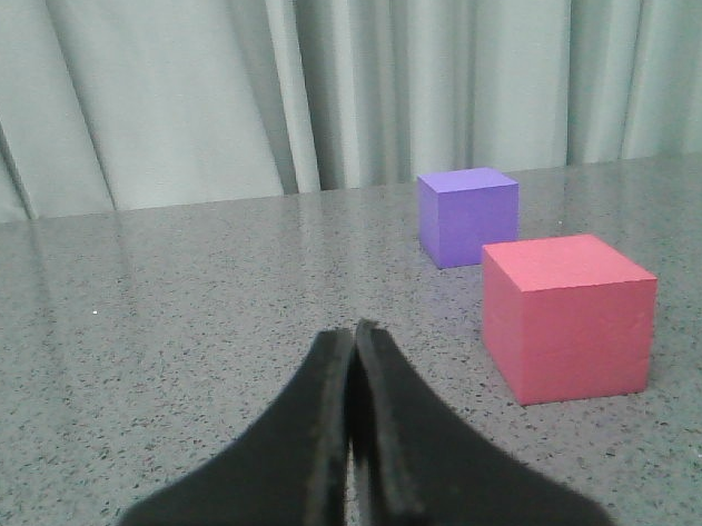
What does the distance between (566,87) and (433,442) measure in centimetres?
66.0

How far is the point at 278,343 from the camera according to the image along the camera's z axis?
0.329 meters

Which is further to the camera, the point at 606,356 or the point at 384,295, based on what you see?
the point at 384,295

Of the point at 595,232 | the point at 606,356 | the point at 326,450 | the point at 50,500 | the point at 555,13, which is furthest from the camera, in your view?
the point at 555,13

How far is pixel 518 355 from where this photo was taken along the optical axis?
0.827 ft

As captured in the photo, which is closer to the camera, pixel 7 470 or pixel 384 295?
pixel 7 470

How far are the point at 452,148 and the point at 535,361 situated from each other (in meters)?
0.454

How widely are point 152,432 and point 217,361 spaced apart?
0.195 ft

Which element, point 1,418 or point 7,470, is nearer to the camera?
point 7,470

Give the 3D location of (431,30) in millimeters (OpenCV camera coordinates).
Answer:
(89, -260, 601)

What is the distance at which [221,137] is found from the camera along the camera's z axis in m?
0.619

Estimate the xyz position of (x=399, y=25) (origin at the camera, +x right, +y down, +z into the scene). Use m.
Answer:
(0.056, -0.273, 0.617)

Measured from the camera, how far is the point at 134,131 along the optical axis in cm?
61.2

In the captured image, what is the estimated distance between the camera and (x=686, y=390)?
0.258 metres

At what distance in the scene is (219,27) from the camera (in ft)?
1.888

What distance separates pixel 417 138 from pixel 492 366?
0.418 metres

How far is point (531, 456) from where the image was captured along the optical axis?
0.228 m

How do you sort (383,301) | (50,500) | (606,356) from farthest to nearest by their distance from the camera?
(383,301), (606,356), (50,500)

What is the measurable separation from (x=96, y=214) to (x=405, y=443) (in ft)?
2.106

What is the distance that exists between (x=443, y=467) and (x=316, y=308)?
0.986ft

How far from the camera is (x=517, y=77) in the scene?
634mm

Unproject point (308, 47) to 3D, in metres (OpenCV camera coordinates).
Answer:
(-0.048, -0.247, 0.615)

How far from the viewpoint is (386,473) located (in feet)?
0.232
